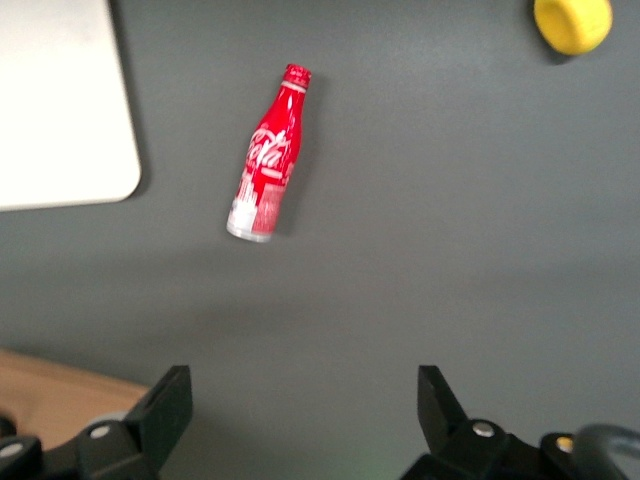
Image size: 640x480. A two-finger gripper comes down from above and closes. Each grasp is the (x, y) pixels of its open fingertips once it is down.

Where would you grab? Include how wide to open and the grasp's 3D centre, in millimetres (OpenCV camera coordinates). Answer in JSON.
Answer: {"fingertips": [[243, 143], [305, 165]], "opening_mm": 71, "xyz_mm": [-55, -95, 425]}

